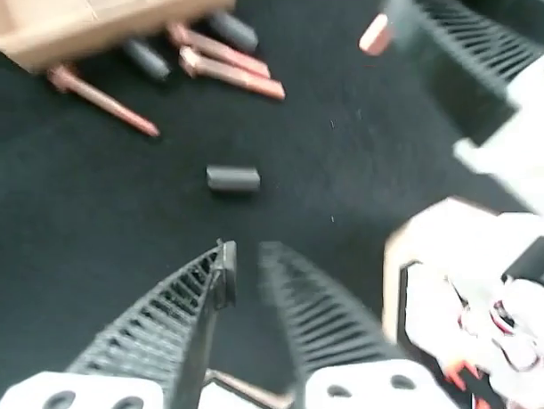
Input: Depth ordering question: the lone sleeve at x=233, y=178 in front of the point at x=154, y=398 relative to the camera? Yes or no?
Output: no
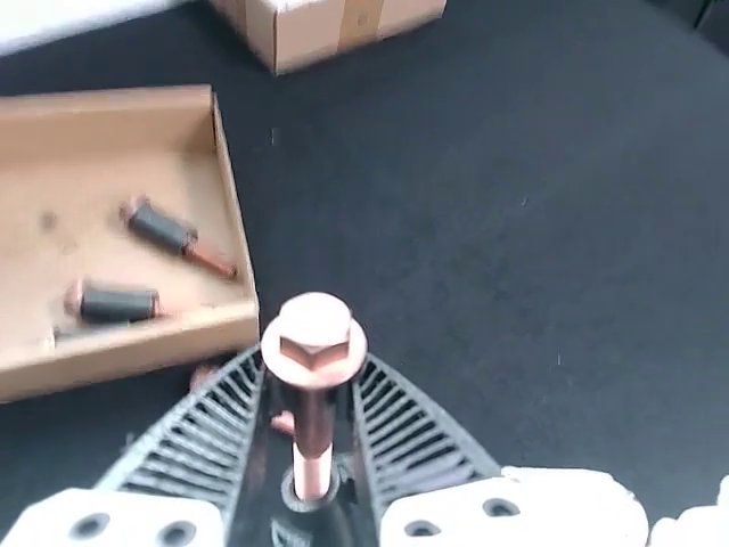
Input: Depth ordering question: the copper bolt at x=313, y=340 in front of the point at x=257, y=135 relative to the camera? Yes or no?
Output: yes
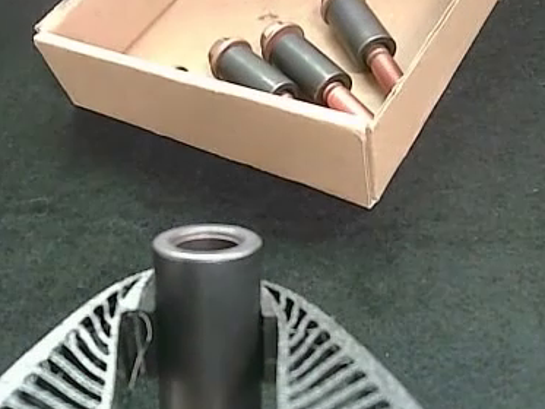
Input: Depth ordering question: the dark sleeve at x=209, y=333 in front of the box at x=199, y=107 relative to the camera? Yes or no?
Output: yes
